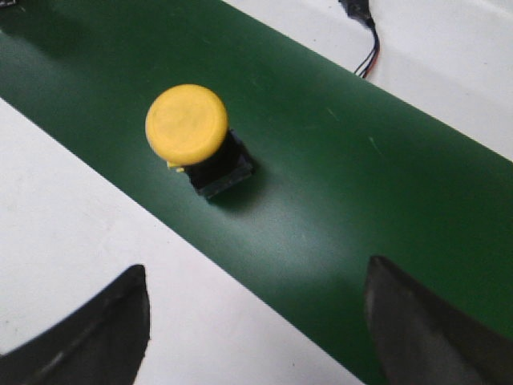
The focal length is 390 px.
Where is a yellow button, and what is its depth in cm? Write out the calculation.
Pixel: (187, 118)
Opposite edges: (157, 154), (216, 95)
Size in pixels = sqrt((216 - 157)**2 + (154 - 95)**2) = 83 px
True size ~ 3.6 cm
Depth = focal length * true size / size in pixels = 390 * 3.6 / 83 = 16.9 cm
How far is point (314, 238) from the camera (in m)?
0.227
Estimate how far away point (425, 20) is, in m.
0.325
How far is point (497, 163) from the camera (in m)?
0.224
